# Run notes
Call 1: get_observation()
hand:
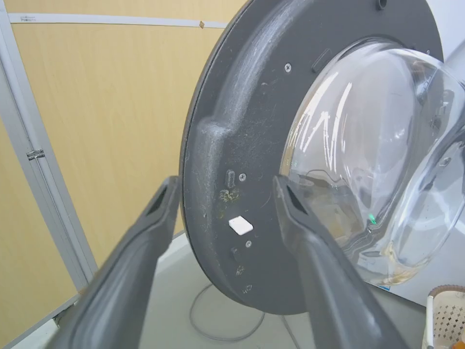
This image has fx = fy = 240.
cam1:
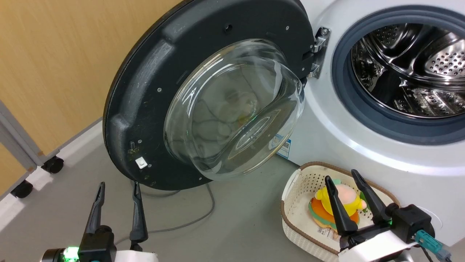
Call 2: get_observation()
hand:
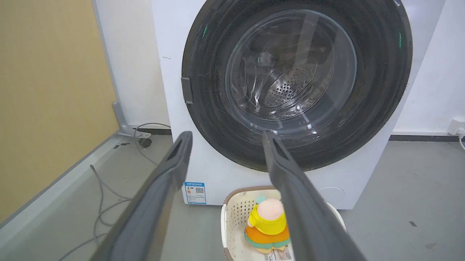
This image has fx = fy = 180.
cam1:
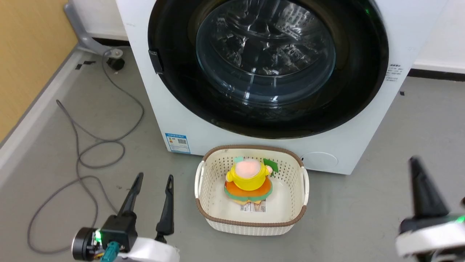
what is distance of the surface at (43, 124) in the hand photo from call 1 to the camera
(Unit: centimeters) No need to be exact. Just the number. 51
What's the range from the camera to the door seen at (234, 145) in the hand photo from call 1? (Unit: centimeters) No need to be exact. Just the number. 21
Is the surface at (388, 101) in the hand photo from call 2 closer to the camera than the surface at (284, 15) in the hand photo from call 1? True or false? False
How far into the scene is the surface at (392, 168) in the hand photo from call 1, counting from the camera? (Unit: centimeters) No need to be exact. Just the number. 24
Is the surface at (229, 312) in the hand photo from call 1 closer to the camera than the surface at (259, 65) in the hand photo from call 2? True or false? False
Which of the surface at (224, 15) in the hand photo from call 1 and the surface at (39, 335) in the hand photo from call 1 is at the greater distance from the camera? surface at (224, 15) in the hand photo from call 1
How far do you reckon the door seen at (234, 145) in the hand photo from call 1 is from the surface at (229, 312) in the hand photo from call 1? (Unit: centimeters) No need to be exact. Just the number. 63
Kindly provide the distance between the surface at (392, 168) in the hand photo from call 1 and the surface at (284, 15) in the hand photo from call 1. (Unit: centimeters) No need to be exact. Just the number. 18
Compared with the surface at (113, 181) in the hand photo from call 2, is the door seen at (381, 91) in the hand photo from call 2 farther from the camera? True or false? False
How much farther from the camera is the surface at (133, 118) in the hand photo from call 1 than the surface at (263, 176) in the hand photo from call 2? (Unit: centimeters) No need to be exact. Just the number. 10
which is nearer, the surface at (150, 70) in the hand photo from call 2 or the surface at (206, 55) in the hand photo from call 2 surface at (206, 55) in the hand photo from call 2
